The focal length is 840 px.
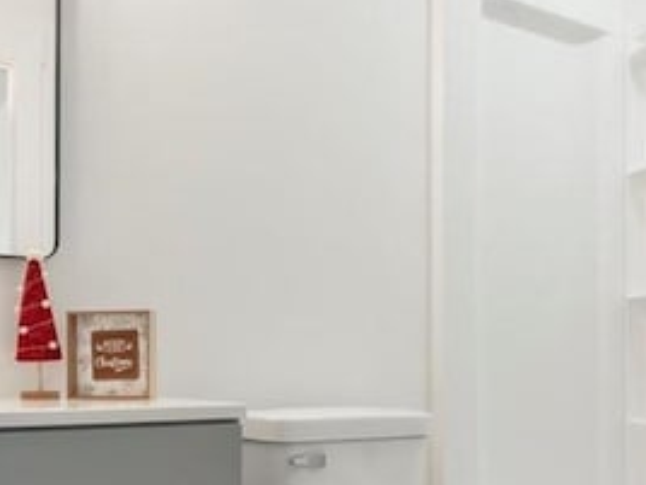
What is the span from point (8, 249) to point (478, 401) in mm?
1313

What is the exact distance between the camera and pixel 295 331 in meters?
2.06

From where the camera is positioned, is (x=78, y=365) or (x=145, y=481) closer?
(x=145, y=481)

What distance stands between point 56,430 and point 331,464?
2.20 ft

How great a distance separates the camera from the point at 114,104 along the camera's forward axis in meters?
1.89

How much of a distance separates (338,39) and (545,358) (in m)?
1.09

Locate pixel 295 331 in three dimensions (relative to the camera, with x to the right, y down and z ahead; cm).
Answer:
(-7, 22, 206)

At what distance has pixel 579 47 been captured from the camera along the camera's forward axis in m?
2.75

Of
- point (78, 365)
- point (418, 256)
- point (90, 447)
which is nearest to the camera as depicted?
point (90, 447)

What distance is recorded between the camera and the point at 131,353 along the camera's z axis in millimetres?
1594

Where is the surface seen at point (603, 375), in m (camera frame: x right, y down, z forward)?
(0.89, 0.42, 2.62)

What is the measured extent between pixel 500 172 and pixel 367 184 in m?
0.47

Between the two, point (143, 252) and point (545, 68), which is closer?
point (143, 252)

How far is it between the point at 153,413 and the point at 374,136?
1181mm

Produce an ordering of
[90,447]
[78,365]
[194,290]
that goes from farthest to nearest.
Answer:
[194,290], [78,365], [90,447]

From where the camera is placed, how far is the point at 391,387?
7.25 ft

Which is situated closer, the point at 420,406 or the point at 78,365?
the point at 78,365

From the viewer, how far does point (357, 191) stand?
7.31 ft

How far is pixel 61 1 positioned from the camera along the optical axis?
1865 millimetres

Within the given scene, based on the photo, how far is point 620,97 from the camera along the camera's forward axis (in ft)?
9.11

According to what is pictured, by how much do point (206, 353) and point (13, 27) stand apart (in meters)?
0.78

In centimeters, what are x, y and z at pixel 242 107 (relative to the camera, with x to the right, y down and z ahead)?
(-19, -31, 207)

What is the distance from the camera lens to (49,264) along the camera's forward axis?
177cm
